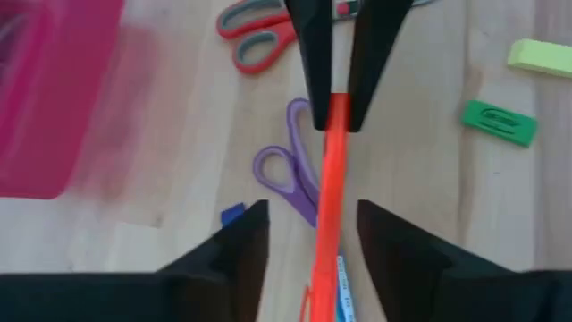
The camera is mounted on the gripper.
Operator: Scanning the photo from top to bottom, do you reach the scissors at x=269, y=29 before the green eraser at x=507, y=124?
Robot: yes
Operator: Does a band rising from the image's bottom edge touch the scissors at x=269, y=29 before it touches the green eraser at x=507, y=124?
Robot: no
Operator: When passing the green eraser at x=507, y=124 over to the scissors at x=269, y=29, does the object travel rightward in the photo?
Robot: no
Operator: Which has fewer pixel columns between it and the image's right edge: the scissors at x=269, y=29 or the green eraser at x=507, y=124?
Robot: the green eraser
